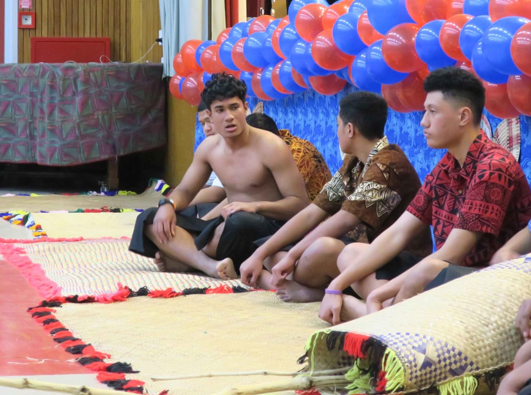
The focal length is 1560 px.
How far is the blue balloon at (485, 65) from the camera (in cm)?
511.4
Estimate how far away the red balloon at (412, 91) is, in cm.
649.4
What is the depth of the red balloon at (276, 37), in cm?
874.2
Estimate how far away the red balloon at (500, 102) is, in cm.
536.7
